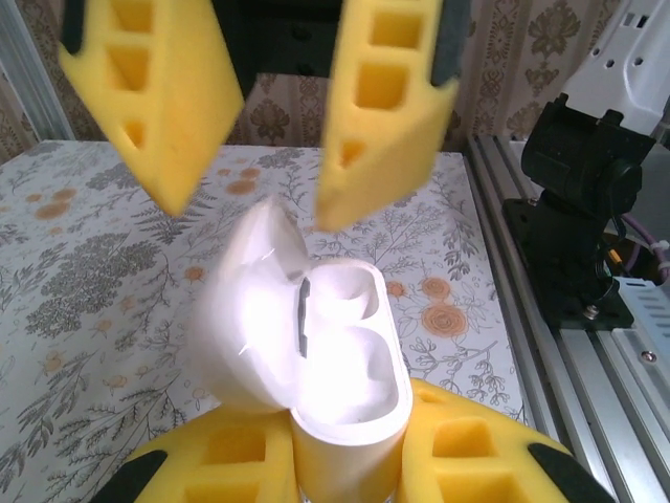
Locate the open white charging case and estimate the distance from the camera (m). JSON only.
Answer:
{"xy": [347, 367], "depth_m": 0.079}

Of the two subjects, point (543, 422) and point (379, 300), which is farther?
point (543, 422)

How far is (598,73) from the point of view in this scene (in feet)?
1.007

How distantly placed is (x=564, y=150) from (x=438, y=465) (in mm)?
341

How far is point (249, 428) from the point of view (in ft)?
0.228

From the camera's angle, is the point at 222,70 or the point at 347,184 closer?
the point at 347,184

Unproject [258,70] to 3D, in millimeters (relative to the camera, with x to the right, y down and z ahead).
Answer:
(-30, -68, 151)

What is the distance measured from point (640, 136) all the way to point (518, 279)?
15.4 cm

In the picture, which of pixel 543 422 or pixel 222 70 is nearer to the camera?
pixel 222 70

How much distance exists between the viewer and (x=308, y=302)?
9.2 centimetres

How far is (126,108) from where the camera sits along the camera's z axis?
0.289 ft

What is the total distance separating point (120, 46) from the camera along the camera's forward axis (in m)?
0.088

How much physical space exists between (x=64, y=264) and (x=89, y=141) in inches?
13.82

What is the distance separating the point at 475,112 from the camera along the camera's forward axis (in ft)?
2.102

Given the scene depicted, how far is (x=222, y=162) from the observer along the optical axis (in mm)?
614

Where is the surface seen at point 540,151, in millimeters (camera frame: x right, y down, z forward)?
(174, -86, 348)

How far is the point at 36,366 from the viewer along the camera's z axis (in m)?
0.328

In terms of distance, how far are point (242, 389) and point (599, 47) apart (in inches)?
14.60
